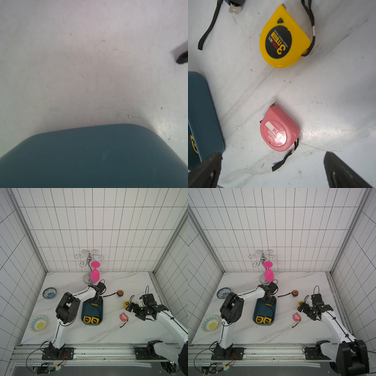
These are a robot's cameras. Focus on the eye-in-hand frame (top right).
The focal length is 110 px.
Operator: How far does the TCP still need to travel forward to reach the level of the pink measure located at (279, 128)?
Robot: 6.4 cm.
